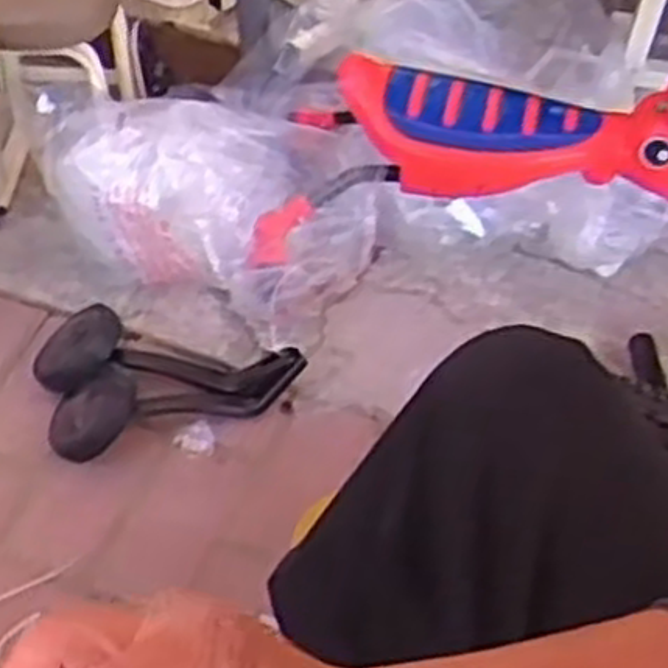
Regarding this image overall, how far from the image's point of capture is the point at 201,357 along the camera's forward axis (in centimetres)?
129.9

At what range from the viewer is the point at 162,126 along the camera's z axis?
4.134 feet

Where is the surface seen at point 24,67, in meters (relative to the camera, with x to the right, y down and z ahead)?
(-0.386, -0.332, 1.422)

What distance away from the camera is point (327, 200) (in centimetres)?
126.8

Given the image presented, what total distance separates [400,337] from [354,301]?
0.070 m

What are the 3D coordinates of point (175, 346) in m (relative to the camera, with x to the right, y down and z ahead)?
(-0.182, 0.014, 1.312)

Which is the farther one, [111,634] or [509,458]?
[509,458]

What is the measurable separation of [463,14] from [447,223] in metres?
0.271

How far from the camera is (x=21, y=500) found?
45.10 inches

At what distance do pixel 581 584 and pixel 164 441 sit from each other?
0.648 m

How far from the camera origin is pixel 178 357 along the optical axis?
50.88 inches

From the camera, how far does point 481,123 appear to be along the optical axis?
48.74 inches

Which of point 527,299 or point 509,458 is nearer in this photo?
point 509,458

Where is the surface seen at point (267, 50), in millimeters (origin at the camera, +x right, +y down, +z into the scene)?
(-85, -359, 1470)

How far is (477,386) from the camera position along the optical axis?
0.695 meters

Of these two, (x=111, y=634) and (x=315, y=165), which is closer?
(x=111, y=634)

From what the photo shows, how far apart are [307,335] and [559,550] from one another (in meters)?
0.665

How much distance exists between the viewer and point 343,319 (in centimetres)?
131.9

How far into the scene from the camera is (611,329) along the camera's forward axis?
132.8 cm

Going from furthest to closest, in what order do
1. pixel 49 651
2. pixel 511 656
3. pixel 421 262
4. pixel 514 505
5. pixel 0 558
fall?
pixel 421 262 > pixel 0 558 > pixel 514 505 > pixel 511 656 > pixel 49 651

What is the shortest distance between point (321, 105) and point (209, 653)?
109.6cm

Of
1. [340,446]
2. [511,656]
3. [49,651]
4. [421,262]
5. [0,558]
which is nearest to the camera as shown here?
[49,651]

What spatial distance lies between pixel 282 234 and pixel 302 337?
116mm
